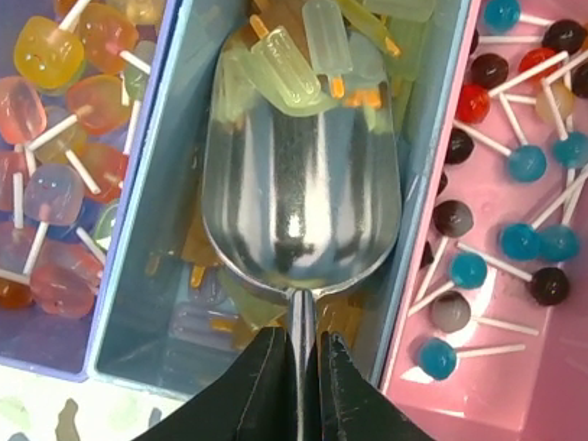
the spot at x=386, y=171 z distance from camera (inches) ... 6.2
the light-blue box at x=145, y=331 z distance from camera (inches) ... 7.0
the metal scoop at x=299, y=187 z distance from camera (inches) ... 5.9
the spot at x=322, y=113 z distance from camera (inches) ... 6.3
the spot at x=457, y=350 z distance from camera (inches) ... 8.2
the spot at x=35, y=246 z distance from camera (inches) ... 8.4
